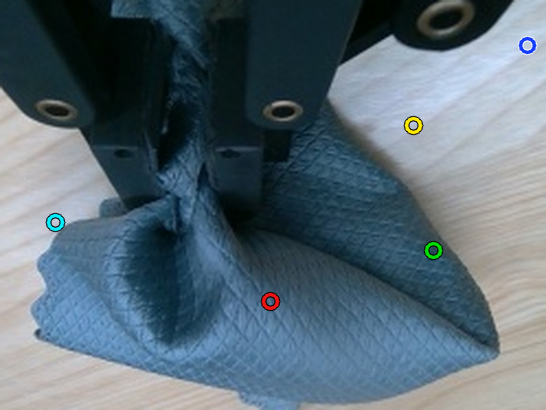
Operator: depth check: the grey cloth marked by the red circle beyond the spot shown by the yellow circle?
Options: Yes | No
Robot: No
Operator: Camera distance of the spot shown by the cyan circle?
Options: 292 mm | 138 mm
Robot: 138 mm
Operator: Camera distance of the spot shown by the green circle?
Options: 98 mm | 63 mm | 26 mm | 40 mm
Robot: 98 mm
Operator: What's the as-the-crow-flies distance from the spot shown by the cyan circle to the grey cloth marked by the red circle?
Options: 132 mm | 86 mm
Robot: 86 mm
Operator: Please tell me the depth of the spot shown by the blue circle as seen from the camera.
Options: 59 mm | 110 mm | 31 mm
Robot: 110 mm
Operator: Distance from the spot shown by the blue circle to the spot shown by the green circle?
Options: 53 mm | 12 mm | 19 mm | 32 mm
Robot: 53 mm
